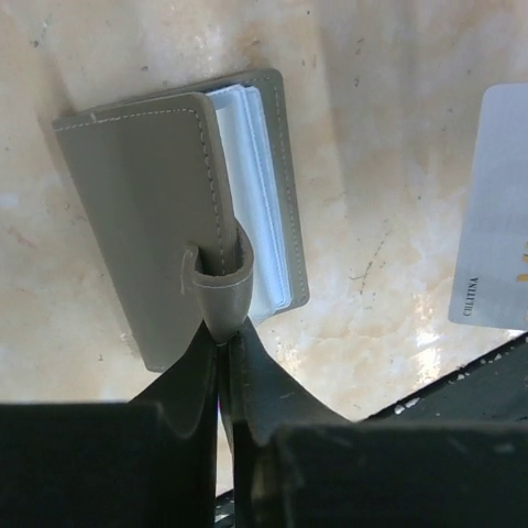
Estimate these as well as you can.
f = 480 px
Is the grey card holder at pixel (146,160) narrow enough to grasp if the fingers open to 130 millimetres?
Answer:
Yes
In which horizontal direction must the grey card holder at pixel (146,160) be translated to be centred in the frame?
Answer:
Right
